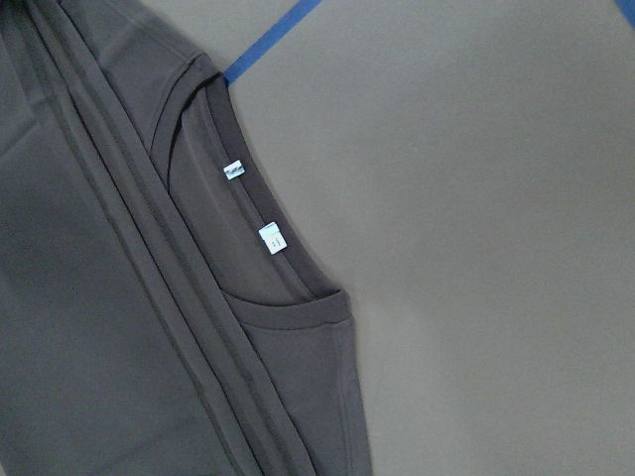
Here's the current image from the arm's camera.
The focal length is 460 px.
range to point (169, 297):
34.5 cm
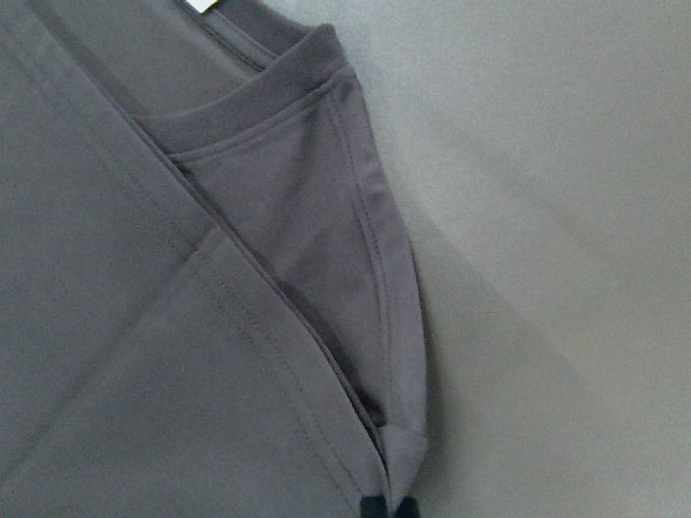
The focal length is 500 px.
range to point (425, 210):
19.0 cm
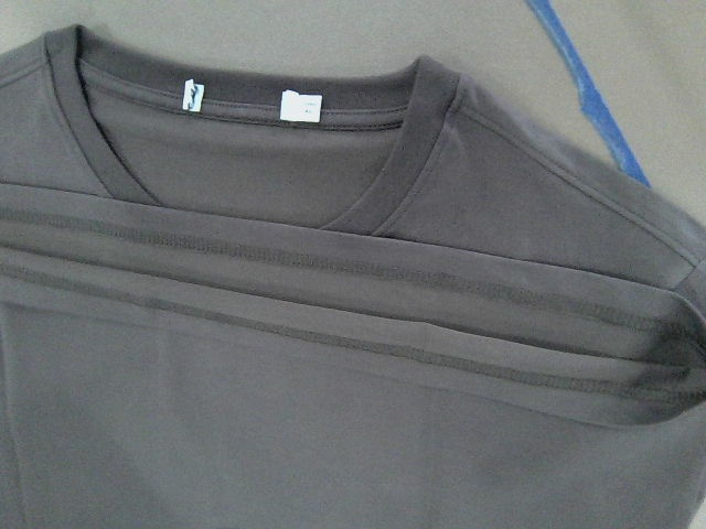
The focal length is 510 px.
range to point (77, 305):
29.7 cm
